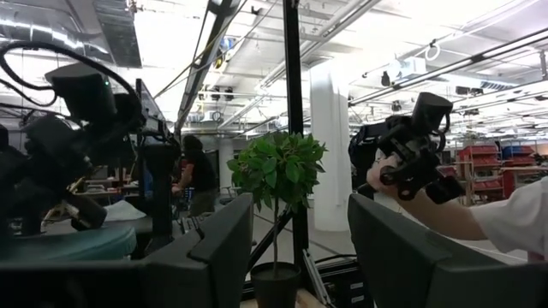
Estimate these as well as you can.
Q1. In this picture, how far from the camera is the spot at (x=43, y=197)? Measure in mm. Just the number.
A1. 317

Q2. Give me the depth of the spot at (x=74, y=211). Measure in mm. Just the number.
A2. 334

Q3. Work out how far the spot at (x=366, y=234) is from the camera's viewpoint. Measure in mm. Just the number.
A3. 88

Q4. How distant is the spot at (x=363, y=224) from the spot at (x=43, y=197)? Measure in mm. Just the number.
A4. 376

Q5. Less than 100 mm between the lens and the spot at (x=35, y=186)? Yes or no?
A5. No

